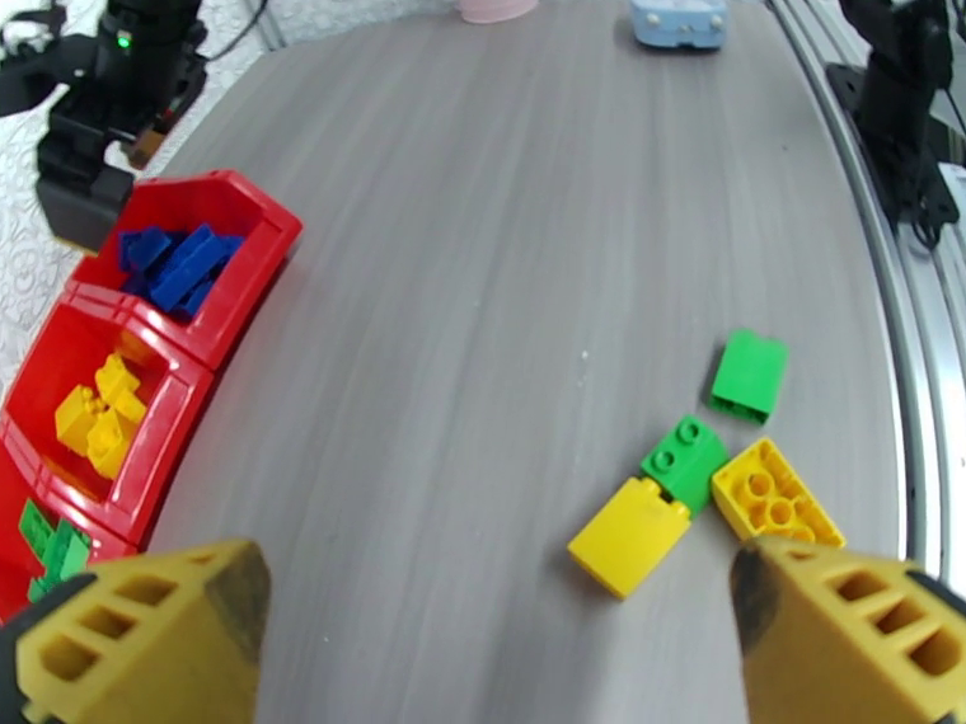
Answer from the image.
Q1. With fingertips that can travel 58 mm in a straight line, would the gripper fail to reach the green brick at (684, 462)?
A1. Yes

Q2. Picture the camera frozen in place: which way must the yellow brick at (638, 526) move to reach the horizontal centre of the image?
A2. Left

